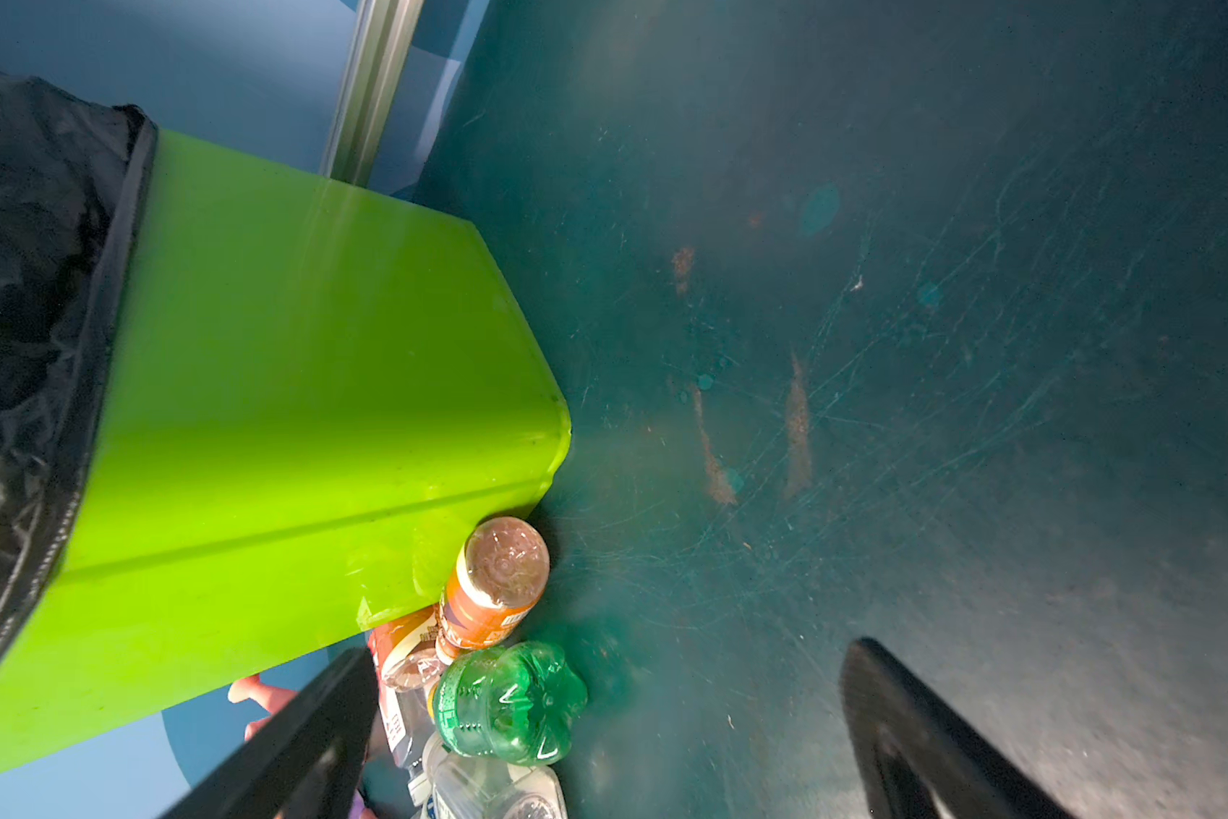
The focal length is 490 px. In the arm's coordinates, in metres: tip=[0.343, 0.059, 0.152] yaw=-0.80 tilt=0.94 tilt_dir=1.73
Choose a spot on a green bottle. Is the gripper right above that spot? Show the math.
Green bottle: pixel (510, 696)
Where the gripper would land: (861, 533)
Gap right in the picture ≈ -0.175 m
Gap up in the picture ≈ -0.111 m
Picture right, in the arm's axes = (cos(yaw), sin(yaw)) = (cos(-0.80), sin(-0.80)) = (0.697, -0.717)
Picture up, in the arm's axes = (-sin(yaw), cos(yaw)) = (0.717, 0.697)
Move = gap right × picture right + gap up × picture up = -0.175 × (0.697, -0.717) + (-0.111) × (0.717, 0.697) = (-0.202, 0.048) m
Goal = tip + move = (0.343, 0.059) + (-0.202, 0.048) = (0.141, 0.107) m
Length of the move = √((-0.202)² + 0.048²) = 0.208 m
Lined up (within 0.02 m)? 0.208 ≥ 0.02, so no
